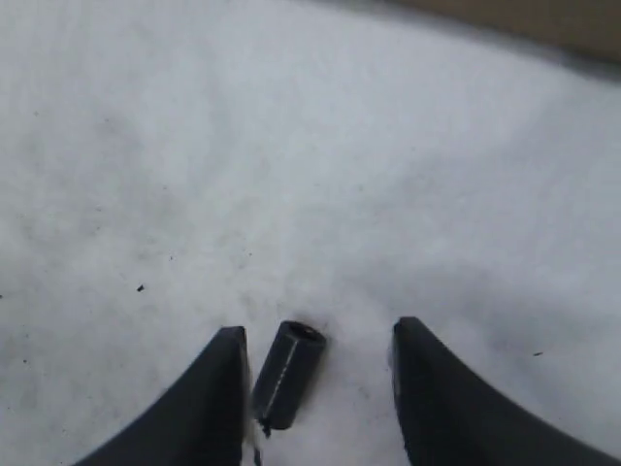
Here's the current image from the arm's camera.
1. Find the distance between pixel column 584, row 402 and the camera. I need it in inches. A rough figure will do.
6 inches
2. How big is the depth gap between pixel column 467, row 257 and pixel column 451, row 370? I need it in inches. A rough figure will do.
3 inches
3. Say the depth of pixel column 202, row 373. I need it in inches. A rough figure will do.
4 inches
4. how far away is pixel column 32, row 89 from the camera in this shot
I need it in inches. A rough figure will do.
7 inches
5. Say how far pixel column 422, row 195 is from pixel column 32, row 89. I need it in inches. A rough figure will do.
6 inches
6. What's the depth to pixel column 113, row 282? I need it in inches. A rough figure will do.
7 inches
